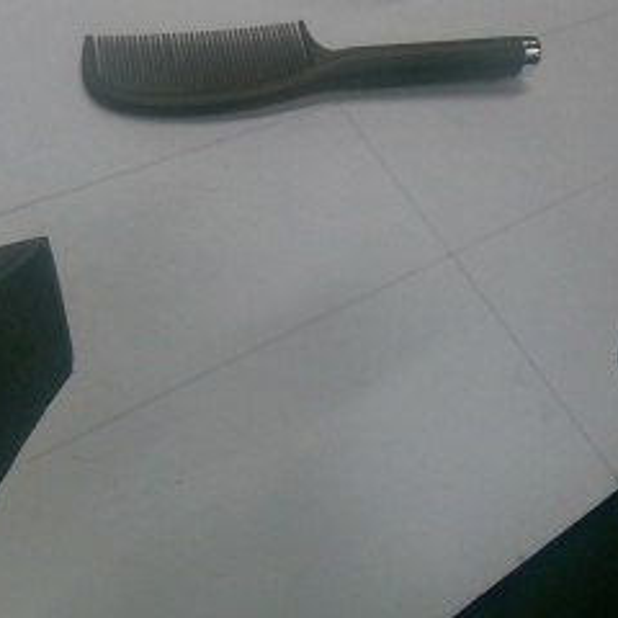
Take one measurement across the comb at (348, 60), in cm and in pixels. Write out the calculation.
Physical size ≈ 21.5 cm
Edges: (83, 80), (540, 46)
Apparent size = √((540 − 83)² + (80 − 46)²) = 458 px
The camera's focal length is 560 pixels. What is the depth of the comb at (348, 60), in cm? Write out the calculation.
Depth = focal length × physical size / apparent size = 560 × 21.5 / 458 = 26.3 cm
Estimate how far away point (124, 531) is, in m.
0.167
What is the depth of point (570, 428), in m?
0.205
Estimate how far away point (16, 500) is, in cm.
16.6
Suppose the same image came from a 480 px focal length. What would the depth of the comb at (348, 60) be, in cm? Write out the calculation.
Depth = focal length × physical size / apparent size = 480 × 21.5 / 458 = 22.5 cm
